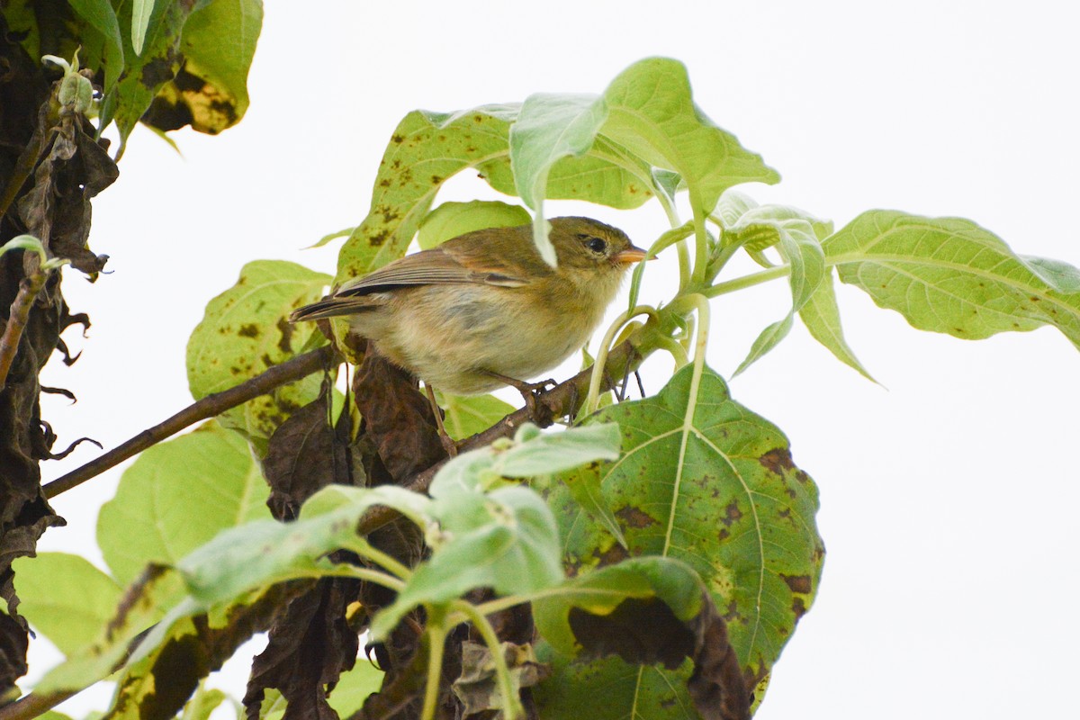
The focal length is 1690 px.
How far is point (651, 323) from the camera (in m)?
0.424
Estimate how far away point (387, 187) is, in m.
0.462
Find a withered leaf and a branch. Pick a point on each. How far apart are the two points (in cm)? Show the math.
Withered leaf: pixel (306, 456), depth ≈ 45.7 cm
Branch: pixel (198, 415), depth ≈ 45.8 cm
Offset in the image plane ≈ 3.1 cm
Depth offset = 45.8 - 45.7 = 0.1 cm
Distance = √(offset in the image plane² + depth offset²) = √(3.1² + 0.1²) = 3.1 cm
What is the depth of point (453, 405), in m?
0.539
